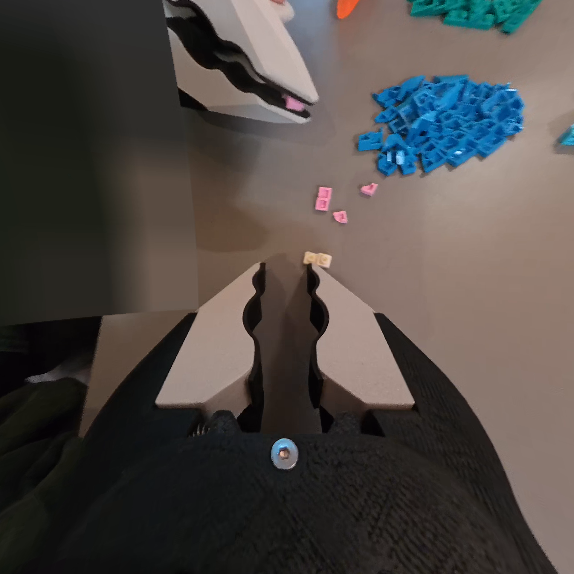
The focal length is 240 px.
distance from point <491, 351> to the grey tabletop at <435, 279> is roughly 46 millimetres
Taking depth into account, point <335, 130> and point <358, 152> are 26 millimetres apart.
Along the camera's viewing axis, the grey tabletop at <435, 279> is 141 millimetres out.
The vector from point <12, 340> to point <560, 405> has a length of 337 millimetres.
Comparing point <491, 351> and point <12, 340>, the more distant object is point <12, 340>.
